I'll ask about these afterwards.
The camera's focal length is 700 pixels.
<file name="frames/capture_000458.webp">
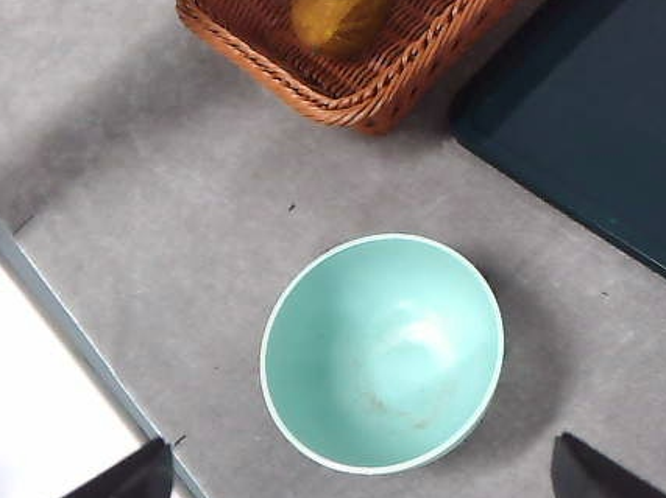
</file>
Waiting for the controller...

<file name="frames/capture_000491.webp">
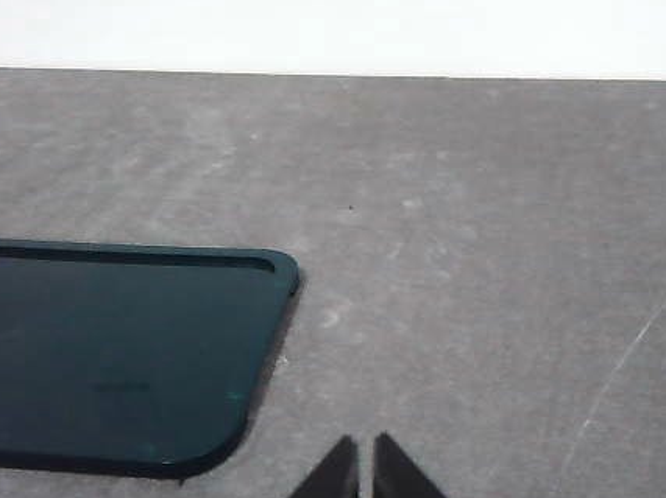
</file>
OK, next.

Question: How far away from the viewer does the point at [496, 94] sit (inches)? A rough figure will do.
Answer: 26 inches

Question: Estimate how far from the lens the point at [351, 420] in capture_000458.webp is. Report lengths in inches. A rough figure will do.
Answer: 14 inches

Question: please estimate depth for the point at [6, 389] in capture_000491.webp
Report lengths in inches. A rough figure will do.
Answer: 12 inches

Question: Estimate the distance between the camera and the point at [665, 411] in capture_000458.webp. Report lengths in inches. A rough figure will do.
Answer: 13 inches

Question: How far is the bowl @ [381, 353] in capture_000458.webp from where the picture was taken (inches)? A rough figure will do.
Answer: 15 inches

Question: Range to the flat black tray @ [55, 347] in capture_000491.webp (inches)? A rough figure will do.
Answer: 13 inches

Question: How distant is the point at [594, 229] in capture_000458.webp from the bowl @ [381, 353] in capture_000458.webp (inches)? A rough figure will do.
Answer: 5 inches

